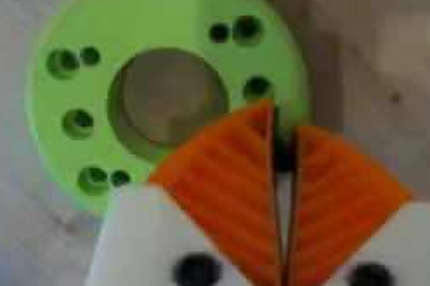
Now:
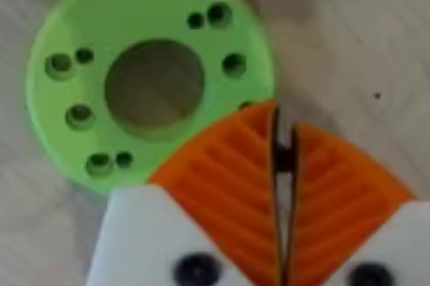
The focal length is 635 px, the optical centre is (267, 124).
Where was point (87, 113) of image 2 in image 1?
moved
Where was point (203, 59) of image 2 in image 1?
moved
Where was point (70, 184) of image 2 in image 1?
hidden
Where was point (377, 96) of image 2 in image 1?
out of view
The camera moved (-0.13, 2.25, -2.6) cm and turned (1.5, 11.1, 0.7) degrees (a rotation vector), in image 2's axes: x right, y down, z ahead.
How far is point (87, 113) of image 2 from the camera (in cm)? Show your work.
Match in image 1: it moved, so can't triangulate
Estimated depth ≈ 22.4 cm
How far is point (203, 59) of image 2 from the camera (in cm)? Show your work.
Match in image 1: it moved, so can't triangulate
Estimated depth ≈ 22.4 cm
